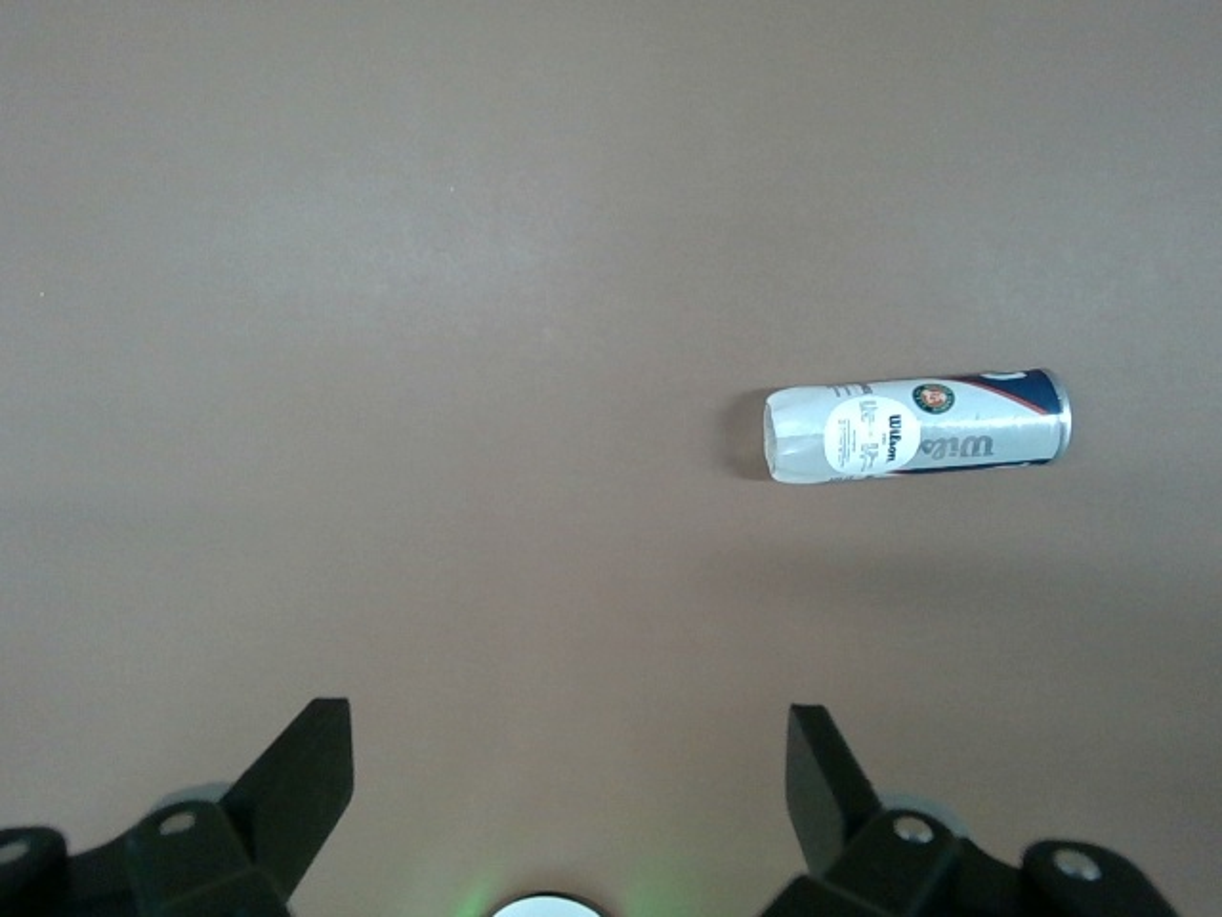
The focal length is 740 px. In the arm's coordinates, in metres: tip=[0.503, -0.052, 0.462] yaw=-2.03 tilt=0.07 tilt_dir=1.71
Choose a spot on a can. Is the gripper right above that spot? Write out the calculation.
Can: pixel (854, 430)
Where the gripper would land: (636, 469)
Offset right in the picture ≈ 0.163 m
Offset up in the picture ≈ 0.037 m
Picture right, in the arm's axes = (cos(yaw), sin(yaw)) = (cos(-2.03), sin(-2.03)) = (-0.443, -0.896)
Picture up, in the arm's axes = (-sin(yaw), cos(yaw)) = (0.896, -0.443)
Move = offset right × picture right + offset up × picture up = 0.163 × (-0.443, -0.896) + 0.037 × (0.896, -0.443) = (-0.039, -0.162) m
Goal = tip + move = (0.503, -0.052) + (-0.039, -0.162) = (0.464, -0.214) m
Length of the move = √((-0.039)² + (-0.162)²) = 0.167 m
Lined up (within 0.02 m)? 0.167 ≥ 0.02, so no
